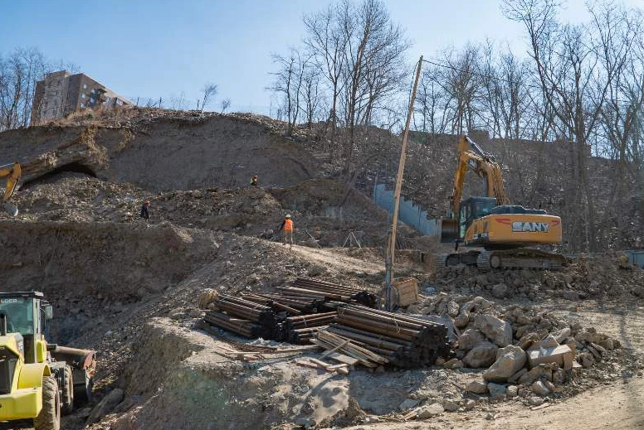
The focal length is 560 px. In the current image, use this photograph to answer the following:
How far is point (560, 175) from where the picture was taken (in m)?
36.3

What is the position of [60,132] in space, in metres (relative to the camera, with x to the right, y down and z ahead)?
(-15.83, -4.97, 35.01)

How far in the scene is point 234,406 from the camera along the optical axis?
848 cm

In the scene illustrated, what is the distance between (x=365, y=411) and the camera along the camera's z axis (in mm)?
7977

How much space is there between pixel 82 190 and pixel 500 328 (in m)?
26.9

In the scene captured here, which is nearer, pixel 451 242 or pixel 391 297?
pixel 391 297

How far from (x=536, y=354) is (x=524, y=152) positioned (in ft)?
111

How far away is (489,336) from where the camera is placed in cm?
974

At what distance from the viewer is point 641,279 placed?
15610mm

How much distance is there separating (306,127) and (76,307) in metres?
26.9

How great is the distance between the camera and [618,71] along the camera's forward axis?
87.4 ft

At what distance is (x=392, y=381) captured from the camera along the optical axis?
880cm

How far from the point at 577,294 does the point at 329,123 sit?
3027cm

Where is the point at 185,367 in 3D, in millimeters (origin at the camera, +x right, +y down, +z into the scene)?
(-2340, 2629, 9768)

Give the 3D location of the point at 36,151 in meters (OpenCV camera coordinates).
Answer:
(-16.95, -3.79, 34.41)

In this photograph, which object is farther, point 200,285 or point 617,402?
point 200,285

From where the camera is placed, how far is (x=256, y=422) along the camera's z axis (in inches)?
317

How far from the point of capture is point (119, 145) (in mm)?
36145

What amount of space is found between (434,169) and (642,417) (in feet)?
109

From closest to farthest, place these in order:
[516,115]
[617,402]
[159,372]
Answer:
[617,402] → [159,372] → [516,115]

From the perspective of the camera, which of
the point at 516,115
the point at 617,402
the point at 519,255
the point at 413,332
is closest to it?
the point at 617,402

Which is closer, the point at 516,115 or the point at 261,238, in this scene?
the point at 261,238

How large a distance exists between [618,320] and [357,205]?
19.5 m
